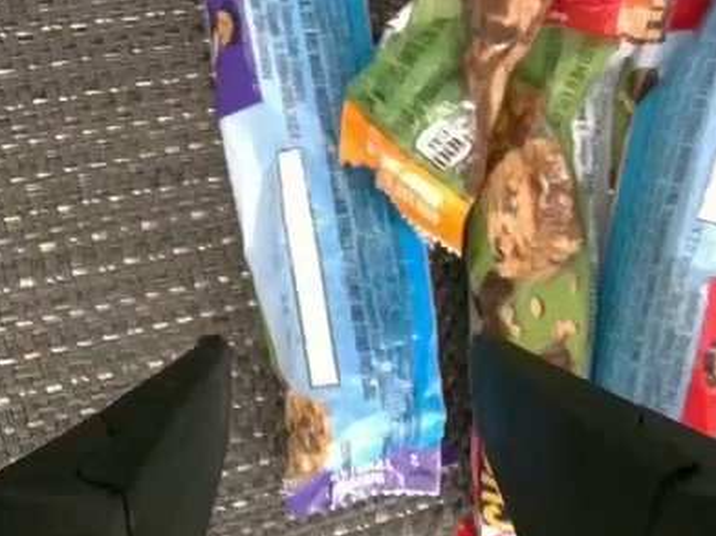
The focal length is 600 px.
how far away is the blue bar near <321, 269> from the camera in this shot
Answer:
About 4.4 inches from the camera.
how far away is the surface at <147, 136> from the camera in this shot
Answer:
About 4.7 inches from the camera.
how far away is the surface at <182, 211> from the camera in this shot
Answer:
About 4.9 inches from the camera.
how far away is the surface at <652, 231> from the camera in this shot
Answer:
About 4.8 inches from the camera.
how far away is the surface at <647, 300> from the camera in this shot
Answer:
About 4.8 inches from the camera.
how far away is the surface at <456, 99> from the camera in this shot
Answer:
About 4.1 inches from the camera.
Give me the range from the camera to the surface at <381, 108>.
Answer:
I'd estimate 3.9 inches.
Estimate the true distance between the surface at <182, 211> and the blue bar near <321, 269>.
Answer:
About 1.4 inches.
